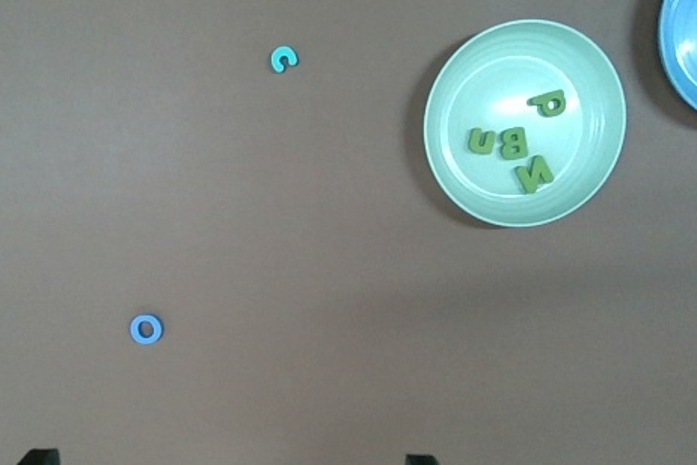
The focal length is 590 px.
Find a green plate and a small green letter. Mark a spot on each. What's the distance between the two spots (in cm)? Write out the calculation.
Green plate: at (525, 118), depth ≈ 58.4 cm
Small green letter: at (539, 172), depth ≈ 58.8 cm
Offset in the image plane ≈ 5.6 cm
Depth offset = 58.8 - 58.4 = 0.4 cm
Straight-line distance = √(offset in the image plane² + depth offset²) = √(5.6² + 0.4²) = 5.6 cm
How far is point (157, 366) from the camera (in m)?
0.632
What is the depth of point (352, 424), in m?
0.642
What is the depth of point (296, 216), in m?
0.606
